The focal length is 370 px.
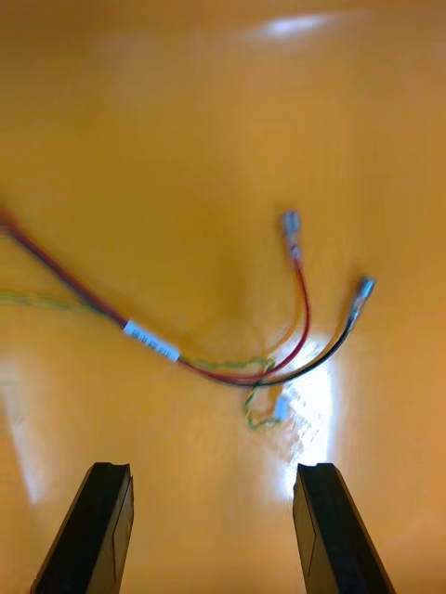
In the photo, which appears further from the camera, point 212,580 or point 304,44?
point 212,580

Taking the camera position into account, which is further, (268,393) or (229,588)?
(229,588)

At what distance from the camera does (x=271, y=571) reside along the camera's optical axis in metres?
0.177

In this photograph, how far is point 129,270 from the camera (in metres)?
0.140

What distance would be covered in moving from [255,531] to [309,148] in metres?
0.170

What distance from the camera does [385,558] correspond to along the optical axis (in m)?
0.178

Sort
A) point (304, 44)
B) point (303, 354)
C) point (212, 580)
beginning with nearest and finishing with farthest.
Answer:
point (304, 44), point (303, 354), point (212, 580)

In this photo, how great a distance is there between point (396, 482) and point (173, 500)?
10.3 centimetres

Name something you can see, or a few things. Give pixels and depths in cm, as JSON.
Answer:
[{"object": "white label", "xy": [151, 341], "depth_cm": 14.6}]

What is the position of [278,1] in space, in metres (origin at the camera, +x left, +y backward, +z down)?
(-0.021, -0.121, -0.099)

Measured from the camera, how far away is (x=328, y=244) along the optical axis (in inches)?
5.54

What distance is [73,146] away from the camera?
12.8 centimetres

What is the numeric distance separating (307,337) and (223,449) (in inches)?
2.43

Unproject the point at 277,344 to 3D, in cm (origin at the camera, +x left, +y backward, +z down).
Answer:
(-2.5, -15.0, 2.0)

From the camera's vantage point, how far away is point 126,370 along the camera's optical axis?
14.9 cm

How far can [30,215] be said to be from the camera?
133mm

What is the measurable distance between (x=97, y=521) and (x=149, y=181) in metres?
0.105

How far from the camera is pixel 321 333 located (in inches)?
5.88
